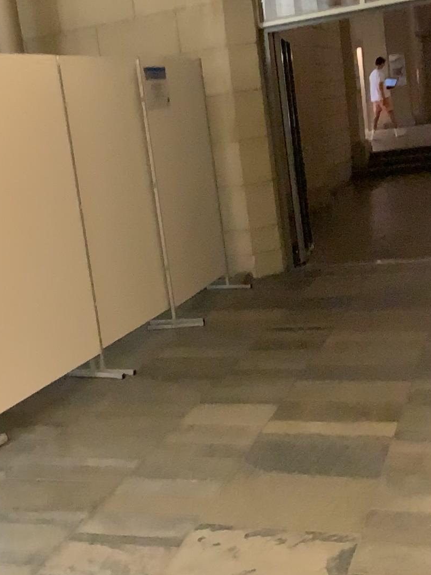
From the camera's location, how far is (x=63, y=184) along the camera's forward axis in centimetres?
481

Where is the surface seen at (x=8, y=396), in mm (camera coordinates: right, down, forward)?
(-1066, 560, 4326)

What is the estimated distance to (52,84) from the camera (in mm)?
4700

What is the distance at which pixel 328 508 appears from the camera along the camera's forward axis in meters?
3.15

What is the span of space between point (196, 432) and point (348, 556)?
135 centimetres

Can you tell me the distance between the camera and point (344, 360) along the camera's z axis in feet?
15.7

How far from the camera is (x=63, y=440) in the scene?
4145mm

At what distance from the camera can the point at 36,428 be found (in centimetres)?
435

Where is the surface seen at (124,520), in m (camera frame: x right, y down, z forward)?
(-0.35, 0.88, 3.23)

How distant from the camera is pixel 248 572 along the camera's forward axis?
278 centimetres

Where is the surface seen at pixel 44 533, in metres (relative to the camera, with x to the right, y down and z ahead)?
(-0.65, 0.93, 3.22)

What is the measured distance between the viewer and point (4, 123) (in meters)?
4.35

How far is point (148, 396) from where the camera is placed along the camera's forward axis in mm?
4623
